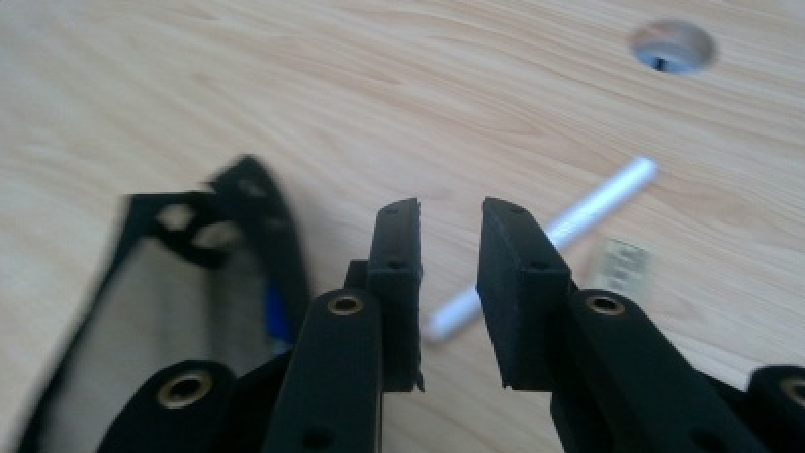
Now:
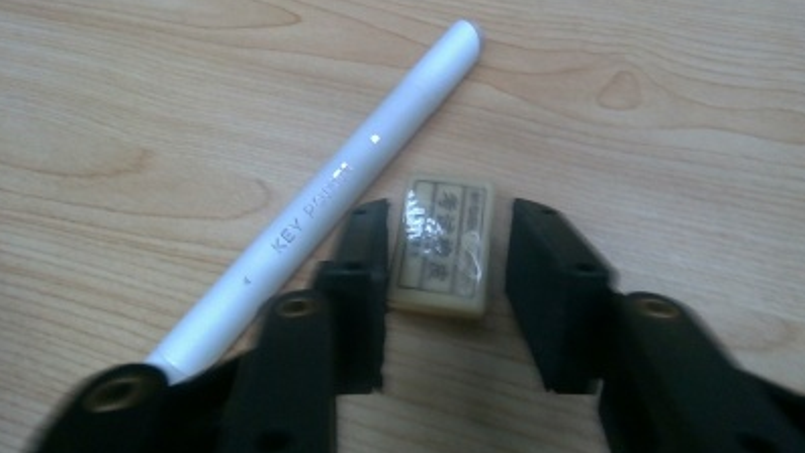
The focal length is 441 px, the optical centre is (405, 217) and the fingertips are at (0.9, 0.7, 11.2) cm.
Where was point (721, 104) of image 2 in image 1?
[801, 236]
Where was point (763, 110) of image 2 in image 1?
out of view
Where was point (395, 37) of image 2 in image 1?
[597, 155]
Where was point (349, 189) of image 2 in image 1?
[569, 237]
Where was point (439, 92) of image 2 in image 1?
[626, 195]
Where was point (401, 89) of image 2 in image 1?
[603, 189]
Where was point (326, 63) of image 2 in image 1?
[555, 163]
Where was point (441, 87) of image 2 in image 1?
[628, 193]
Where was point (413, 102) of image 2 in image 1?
[611, 198]
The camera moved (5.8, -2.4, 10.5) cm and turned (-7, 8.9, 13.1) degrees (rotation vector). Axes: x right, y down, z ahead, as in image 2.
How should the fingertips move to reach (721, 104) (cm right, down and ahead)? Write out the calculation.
In image 1: (801, 236)
Lens distortion: small, but the point shifts too little to triangulate reliably
Depth ~ 12.5 cm
Right of the camera = (x - centre x) * depth / focal length = (721 - 405) * 12.5 / 441 = 9.0 cm
Down from the camera = (y - centre y) * depth / focal length = (104 - 217) * 12.5 / 441 = -3.2 cm
From the fingertips = (right, down, depth) - fingertips = (9.0, -3.2, 12.5) - (0.9, 0.7, 11.2) = (8.1, -3.9, 1.3) cm
Between the fingers? no
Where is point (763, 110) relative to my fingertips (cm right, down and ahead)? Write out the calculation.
In image 1: out of view, so can't triangulate
Depth ~ 12.3 cm
Right of the camera = (x - centre x) * depth / focal length = (763 - 405) * 12.3 / 441 = 10.0 cm
Down from the camera = (y - centre y) * depth / focal length = (110 - 217) * 12.3 / 441 = -3.0 cm
From the fingertips = (right, down, depth) - fingertips = (10.0, -3.0, 12.3) - (0.9, 0.7, 11.2) = (9.1, -3.7, 1.1) cm
Between the fingers? no
